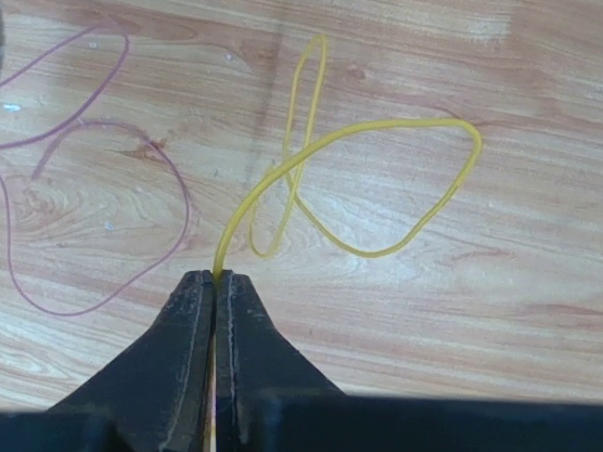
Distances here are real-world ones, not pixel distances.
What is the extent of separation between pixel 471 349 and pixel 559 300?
0.165 feet

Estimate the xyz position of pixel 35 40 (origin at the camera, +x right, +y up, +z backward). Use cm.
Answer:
(-13.6, 9.4, -34.0)

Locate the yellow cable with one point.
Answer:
(390, 127)

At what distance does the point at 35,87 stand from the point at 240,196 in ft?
0.39

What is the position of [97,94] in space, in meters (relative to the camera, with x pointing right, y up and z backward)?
(-0.105, 0.067, -0.346)

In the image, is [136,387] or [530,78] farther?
[530,78]

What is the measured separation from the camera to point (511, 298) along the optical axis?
37.3cm

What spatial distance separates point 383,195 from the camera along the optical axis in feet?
1.18

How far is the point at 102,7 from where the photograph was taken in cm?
33.9

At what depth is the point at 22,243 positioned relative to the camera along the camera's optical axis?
35.7 centimetres

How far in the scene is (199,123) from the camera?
1.151 feet

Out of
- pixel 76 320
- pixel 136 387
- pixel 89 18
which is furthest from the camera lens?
pixel 76 320

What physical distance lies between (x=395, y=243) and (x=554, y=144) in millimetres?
91

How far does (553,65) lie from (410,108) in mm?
71

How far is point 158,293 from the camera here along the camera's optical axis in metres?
0.36

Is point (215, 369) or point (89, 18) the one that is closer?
point (215, 369)

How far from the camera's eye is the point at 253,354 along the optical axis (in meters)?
0.10

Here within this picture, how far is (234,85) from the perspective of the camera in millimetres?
348
